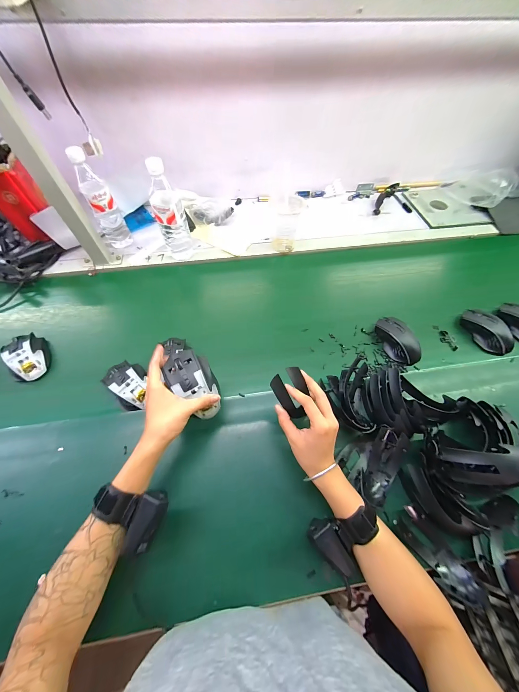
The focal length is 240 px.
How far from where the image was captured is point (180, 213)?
57.6 centimetres

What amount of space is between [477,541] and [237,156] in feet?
3.310

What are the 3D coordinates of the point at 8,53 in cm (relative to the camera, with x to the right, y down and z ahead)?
(-49.0, -57.1, 47.7)

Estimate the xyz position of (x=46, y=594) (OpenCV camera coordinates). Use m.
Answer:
(-0.236, 0.275, 0.270)

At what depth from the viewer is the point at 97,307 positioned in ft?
2.005

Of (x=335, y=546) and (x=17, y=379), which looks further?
(x=17, y=379)

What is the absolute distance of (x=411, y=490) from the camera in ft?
1.272

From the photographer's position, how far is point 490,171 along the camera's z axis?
835 millimetres

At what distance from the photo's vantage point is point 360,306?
0.635 m

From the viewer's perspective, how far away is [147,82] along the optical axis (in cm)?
57.1

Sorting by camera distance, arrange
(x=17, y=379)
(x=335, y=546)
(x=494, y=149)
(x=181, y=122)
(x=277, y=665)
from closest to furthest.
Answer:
(x=277, y=665) < (x=335, y=546) < (x=17, y=379) < (x=181, y=122) < (x=494, y=149)

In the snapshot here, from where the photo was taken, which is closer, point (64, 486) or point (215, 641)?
point (215, 641)

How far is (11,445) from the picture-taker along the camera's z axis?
0.433 m

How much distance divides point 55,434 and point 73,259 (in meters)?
0.480

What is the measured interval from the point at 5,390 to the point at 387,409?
74.2cm

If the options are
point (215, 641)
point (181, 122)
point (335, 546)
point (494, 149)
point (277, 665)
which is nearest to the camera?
point (277, 665)

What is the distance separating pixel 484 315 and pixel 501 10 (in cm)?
80.3

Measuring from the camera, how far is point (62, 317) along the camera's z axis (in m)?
0.584

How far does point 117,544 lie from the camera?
308 millimetres

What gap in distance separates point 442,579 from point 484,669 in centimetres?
8.4

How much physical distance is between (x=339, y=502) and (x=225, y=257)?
23.90 inches

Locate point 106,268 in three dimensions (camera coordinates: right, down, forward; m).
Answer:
(-0.411, -0.208, 0.657)

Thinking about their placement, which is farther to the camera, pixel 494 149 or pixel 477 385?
pixel 494 149
